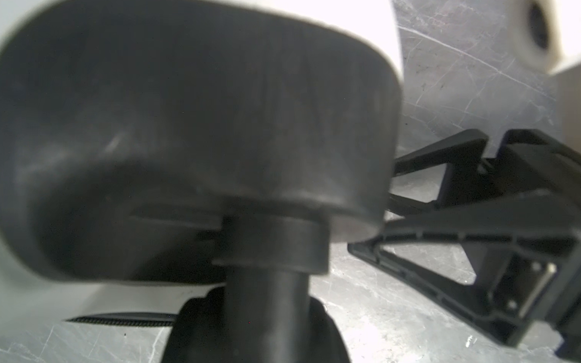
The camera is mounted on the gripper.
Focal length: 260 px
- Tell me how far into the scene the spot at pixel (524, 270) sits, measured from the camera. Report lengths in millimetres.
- about 112 millimetres
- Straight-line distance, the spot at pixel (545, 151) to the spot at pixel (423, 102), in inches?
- about 7.8 inches
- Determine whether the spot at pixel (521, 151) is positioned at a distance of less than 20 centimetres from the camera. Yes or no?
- yes
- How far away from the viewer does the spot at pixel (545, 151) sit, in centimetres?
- about 14.9 centimetres
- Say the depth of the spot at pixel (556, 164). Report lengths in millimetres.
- about 136 millimetres
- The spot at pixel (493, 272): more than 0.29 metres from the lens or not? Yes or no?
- no
